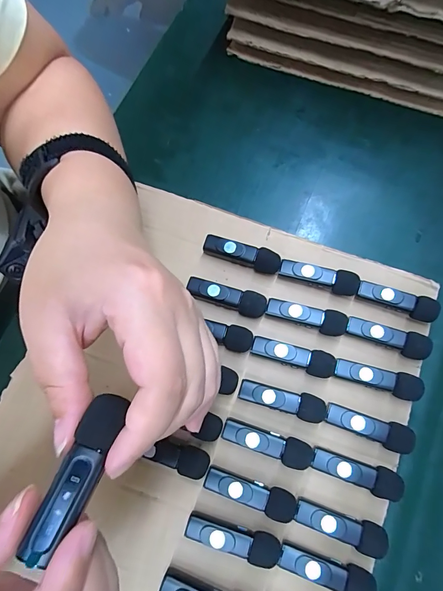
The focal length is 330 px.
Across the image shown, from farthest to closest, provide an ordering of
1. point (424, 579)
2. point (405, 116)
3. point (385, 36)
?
point (405, 116) > point (385, 36) > point (424, 579)

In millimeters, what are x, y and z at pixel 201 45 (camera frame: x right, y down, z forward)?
(-17, -251, 359)

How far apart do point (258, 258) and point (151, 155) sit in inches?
5.76

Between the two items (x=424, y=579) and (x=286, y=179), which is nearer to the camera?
(x=424, y=579)

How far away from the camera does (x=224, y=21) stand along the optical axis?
0.340m

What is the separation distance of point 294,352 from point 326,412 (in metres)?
0.049

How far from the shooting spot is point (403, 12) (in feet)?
0.855

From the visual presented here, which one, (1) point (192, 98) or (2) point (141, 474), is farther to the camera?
(1) point (192, 98)

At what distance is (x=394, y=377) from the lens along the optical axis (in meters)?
0.234

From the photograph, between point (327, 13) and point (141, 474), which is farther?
point (327, 13)

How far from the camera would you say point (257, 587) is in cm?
21.3

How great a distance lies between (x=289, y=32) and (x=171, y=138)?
5.74 inches

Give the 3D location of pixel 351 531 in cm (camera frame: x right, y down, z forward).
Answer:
(8.7, 15.8, 20.6)

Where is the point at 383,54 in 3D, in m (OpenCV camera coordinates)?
(0.145, -0.210, 0.296)

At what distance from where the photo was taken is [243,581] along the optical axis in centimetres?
21.5

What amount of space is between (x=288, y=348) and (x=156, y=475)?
13.4 centimetres

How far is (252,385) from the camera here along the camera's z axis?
0.800 feet

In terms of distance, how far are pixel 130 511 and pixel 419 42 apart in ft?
1.404

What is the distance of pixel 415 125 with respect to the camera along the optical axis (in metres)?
0.321

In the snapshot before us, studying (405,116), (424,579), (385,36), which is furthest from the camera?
(405,116)

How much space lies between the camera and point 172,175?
320 mm

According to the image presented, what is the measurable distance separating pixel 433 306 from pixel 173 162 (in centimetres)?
25.8

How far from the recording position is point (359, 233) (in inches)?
11.43
